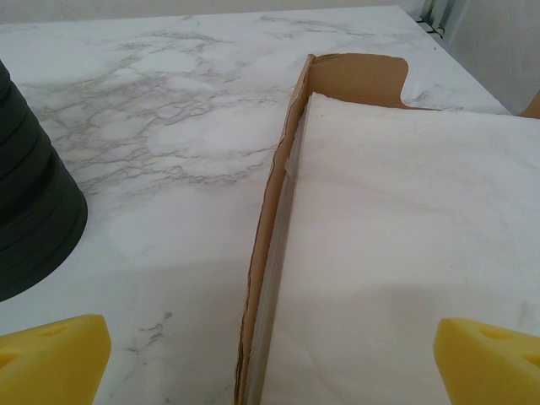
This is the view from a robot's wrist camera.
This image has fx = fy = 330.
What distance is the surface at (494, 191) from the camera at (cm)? approx. 17 cm
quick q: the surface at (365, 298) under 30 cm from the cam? yes
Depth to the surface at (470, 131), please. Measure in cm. approx. 19 cm
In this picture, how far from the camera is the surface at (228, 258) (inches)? approx. 7 in
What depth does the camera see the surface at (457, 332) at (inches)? approx. 3 in
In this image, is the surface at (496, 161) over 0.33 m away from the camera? no
